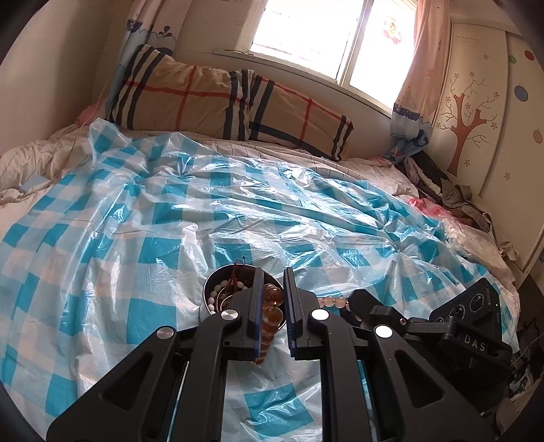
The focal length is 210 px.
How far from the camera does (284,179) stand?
66.4 cm

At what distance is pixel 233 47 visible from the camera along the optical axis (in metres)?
0.77

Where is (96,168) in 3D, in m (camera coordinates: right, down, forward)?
(-0.427, -0.129, 0.369)

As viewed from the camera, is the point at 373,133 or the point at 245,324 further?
the point at 373,133

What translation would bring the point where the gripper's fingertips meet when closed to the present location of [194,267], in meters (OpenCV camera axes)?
(-0.102, 0.028, 0.138)

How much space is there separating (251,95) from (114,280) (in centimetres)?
91.8

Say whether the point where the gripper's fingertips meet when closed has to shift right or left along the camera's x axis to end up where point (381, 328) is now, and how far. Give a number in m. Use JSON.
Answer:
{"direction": "right", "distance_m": 0.043}

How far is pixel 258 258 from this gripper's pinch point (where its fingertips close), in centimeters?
18.4

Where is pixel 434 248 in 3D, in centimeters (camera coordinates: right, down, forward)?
(45.2, 7.4, 44.2)

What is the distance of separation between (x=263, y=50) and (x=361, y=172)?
3.067 ft

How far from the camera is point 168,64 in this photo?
0.62m

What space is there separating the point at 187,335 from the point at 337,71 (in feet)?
5.07

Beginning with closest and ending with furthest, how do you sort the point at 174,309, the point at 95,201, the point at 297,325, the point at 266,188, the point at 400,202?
the point at 297,325 → the point at 174,309 → the point at 95,201 → the point at 266,188 → the point at 400,202

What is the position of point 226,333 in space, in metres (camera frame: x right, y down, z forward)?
(-0.016, 0.042, 0.069)

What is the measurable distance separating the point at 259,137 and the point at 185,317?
2.749ft

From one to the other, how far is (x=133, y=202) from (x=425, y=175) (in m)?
1.48

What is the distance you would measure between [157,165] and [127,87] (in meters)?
0.48

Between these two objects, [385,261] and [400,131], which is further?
[400,131]

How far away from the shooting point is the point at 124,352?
137 millimetres

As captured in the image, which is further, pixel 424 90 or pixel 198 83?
pixel 424 90

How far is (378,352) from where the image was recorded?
5.3cm

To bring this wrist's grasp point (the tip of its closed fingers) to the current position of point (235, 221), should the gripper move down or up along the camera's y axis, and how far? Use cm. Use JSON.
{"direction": "up", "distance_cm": 3.4}

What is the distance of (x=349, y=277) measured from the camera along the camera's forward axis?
0.31m

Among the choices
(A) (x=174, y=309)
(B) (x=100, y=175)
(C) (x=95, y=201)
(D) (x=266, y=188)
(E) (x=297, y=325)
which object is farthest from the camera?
(D) (x=266, y=188)

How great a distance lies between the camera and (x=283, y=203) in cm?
49.9

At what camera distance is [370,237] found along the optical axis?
1.482 feet

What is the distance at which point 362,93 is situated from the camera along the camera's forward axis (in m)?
1.11
